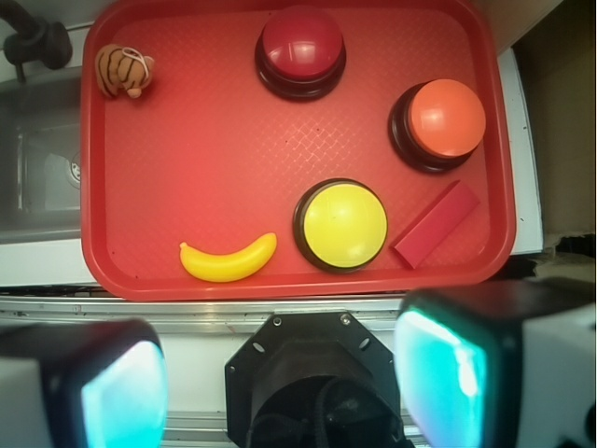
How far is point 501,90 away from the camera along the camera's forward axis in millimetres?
292

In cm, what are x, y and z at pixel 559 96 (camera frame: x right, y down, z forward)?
(28.3, -13.6, 28.4)

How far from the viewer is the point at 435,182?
0.296m

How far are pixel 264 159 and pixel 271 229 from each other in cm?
6.8

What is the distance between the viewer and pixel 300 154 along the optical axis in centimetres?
29.6

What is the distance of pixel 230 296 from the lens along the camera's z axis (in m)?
0.284

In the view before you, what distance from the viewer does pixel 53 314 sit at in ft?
0.955

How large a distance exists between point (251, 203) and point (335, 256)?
94 millimetres

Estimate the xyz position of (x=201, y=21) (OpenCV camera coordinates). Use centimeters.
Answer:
(-8.4, -21.1, 30.0)

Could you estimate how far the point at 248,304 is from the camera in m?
0.288

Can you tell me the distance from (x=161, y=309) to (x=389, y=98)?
0.987ft

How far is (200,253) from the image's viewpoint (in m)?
0.285

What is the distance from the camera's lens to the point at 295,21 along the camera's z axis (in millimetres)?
267

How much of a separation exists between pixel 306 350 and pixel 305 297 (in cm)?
5.4

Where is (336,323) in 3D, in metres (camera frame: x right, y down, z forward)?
(0.047, 0.084, 0.273)

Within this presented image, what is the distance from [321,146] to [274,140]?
0.149 feet

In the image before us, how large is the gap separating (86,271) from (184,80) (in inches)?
8.32

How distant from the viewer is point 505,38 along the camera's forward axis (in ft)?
0.919
